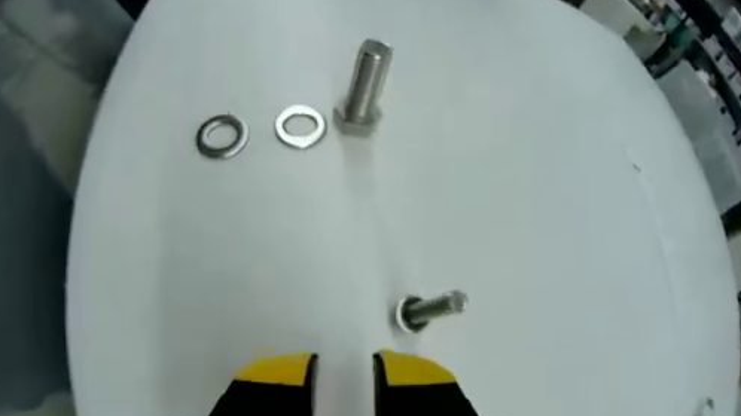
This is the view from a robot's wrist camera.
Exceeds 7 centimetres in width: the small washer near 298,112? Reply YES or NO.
NO.

